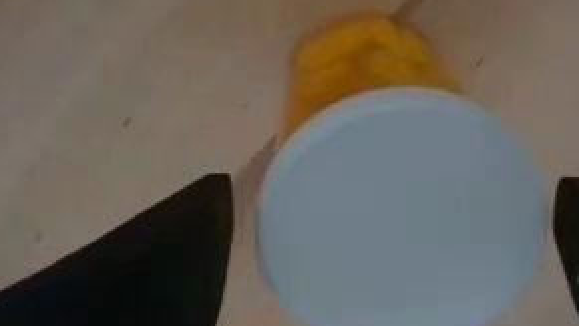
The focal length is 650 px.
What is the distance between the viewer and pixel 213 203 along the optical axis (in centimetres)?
9.5

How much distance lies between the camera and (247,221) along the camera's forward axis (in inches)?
6.92

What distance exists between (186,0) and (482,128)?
0.277 feet

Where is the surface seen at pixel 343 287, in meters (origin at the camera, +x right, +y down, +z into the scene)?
(0.008, 0.019, 0.101)

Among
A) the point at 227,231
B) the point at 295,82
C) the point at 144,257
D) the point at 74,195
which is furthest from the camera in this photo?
the point at 74,195

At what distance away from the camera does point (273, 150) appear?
0.543 feet

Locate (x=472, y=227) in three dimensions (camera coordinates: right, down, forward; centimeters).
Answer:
(2.7, 1.0, 9.6)

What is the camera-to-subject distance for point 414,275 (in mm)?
99

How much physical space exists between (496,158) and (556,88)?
0.077 meters

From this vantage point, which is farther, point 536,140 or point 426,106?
point 536,140

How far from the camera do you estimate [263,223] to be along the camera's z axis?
0.321 feet

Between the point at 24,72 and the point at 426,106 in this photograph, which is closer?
the point at 426,106

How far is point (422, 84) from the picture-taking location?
0.136 metres

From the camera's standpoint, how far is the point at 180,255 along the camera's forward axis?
82 mm

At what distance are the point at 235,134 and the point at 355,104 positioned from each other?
0.076 m

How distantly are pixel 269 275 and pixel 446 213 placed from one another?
0.029m

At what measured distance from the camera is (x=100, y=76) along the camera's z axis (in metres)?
0.158

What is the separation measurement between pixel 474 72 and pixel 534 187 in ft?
0.221

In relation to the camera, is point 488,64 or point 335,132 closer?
point 335,132

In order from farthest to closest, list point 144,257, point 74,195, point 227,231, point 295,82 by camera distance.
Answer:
point 74,195 → point 295,82 → point 227,231 → point 144,257

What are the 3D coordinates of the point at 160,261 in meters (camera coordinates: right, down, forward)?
(-0.015, 0.011, 0.077)

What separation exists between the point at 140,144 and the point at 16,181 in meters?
0.034

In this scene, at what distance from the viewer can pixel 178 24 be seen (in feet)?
0.497
